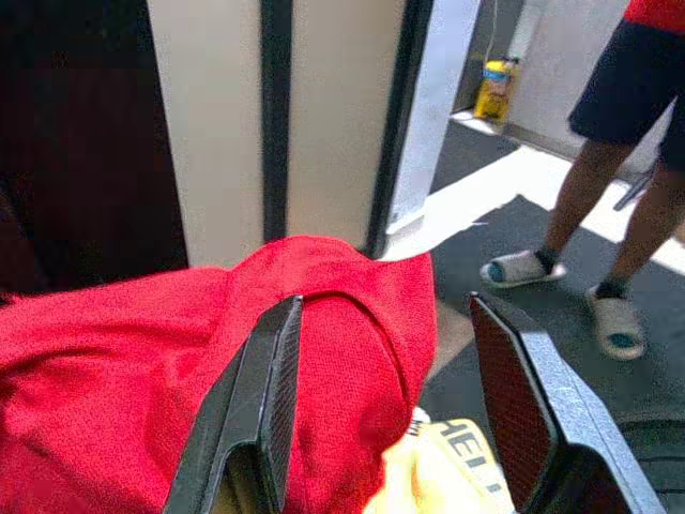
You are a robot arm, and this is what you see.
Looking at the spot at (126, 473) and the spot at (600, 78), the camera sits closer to the spot at (126, 473).
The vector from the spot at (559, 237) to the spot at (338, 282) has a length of 108.6 cm.
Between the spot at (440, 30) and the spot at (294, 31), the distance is 36.4 cm.
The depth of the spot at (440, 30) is 94.3 cm.
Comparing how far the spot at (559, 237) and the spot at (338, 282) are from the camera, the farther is the spot at (559, 237).
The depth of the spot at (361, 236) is 118.4 cm.
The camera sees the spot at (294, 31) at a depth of 75.8 cm.
